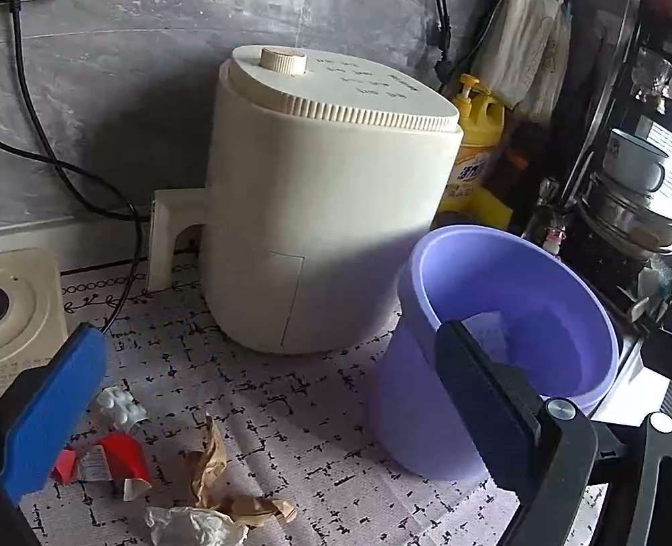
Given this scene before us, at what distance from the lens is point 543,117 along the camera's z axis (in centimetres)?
68.0

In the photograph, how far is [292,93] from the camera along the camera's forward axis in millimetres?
253

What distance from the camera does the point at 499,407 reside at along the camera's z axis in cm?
8.6

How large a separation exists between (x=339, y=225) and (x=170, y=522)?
252 mm

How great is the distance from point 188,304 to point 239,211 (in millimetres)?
165

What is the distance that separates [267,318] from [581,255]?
62.5 centimetres

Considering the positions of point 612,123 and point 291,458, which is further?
point 612,123

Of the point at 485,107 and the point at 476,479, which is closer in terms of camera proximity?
the point at 476,479

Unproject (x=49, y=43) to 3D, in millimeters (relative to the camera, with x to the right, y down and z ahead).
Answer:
(-259, -206, 267)

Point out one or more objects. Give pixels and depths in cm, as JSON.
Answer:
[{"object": "red wrapper", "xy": [115, 461], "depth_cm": 25.4}, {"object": "purple bucket", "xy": [504, 351], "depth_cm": 39.4}, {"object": "white crumpled tissue", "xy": [208, 538], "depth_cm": 22.9}, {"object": "cream air fryer", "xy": [329, 203], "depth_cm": 29.4}]

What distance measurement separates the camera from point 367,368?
0.428 metres

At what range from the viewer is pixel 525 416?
0.259 ft

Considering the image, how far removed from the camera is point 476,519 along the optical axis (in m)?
0.317

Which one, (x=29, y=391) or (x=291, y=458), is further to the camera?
(x=291, y=458)

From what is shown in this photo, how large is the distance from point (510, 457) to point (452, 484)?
315 millimetres

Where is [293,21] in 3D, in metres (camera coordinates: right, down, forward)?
(-0.040, -0.283, 0.405)

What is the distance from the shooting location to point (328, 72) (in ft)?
1.081

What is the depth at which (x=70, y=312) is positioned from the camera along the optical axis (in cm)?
36.6
